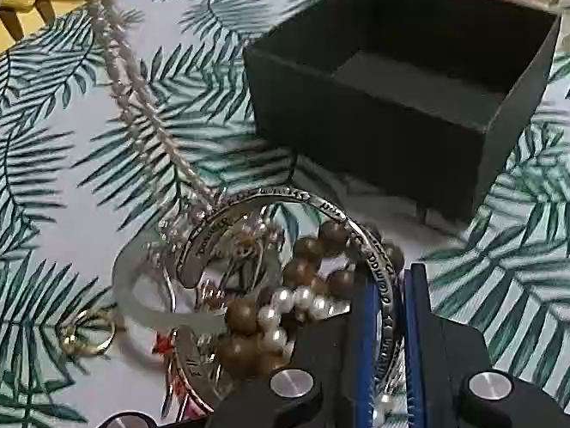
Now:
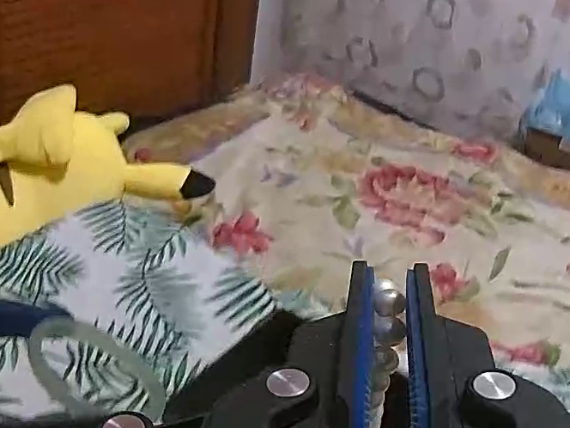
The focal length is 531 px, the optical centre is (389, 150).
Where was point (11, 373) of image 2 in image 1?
[61, 113]
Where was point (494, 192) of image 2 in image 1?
out of view
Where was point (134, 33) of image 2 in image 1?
out of view
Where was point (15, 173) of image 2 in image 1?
[57, 2]
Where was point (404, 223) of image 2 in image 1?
hidden
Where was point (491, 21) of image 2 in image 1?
out of view
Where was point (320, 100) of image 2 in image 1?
out of view
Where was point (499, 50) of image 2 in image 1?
out of view
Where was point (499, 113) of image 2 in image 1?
out of view
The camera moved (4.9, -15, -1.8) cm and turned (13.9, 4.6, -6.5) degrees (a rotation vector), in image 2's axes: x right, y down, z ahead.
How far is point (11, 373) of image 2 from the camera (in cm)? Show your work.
In image 1: (61, 113)
Lens distortion: too large to triangulate
Depth by eye ≈ 30.3 cm
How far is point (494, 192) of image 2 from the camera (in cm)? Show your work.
In image 1: out of view, so can't triangulate
Depth by eye ≈ 130.2 cm
